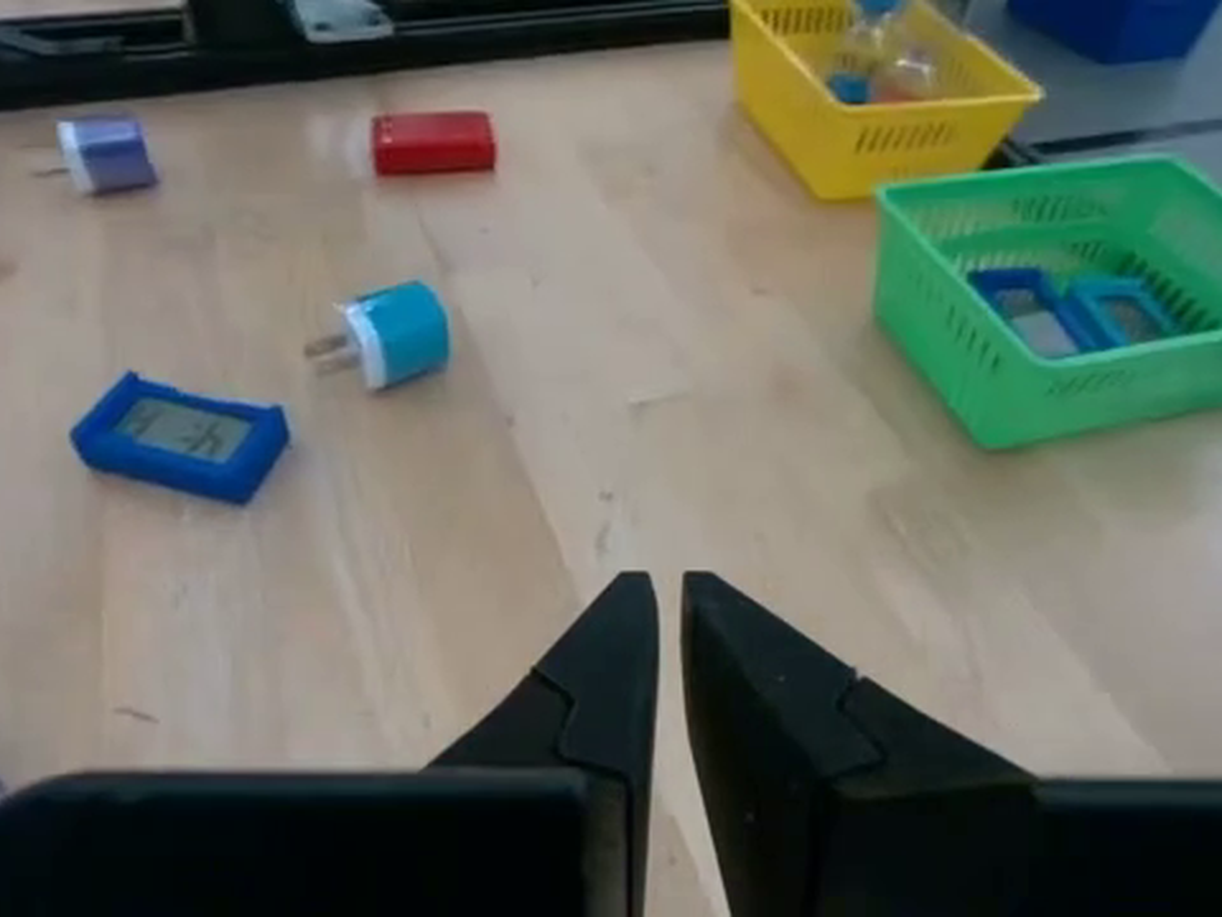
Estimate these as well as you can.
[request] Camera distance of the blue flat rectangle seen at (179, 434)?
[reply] It's about 0.282 m away.
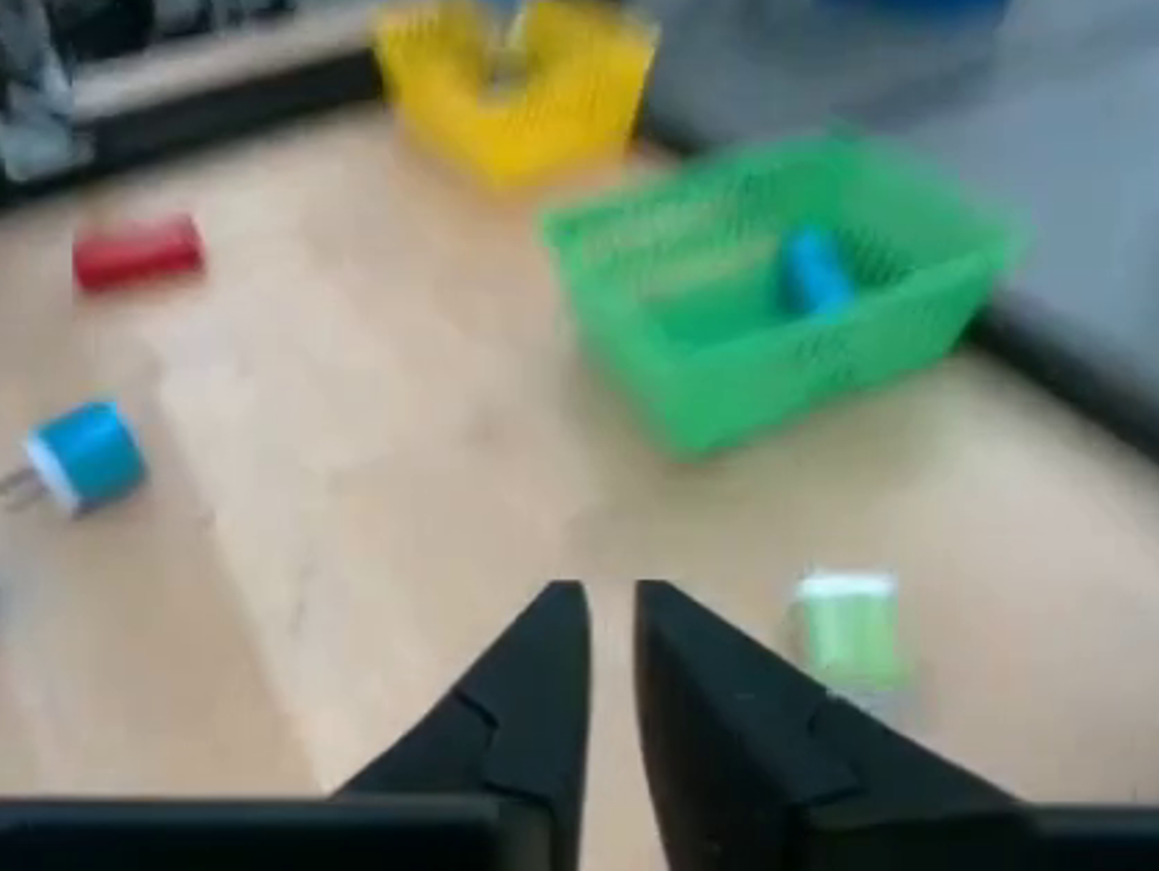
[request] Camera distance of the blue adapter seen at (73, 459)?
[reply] It's about 0.326 m away.
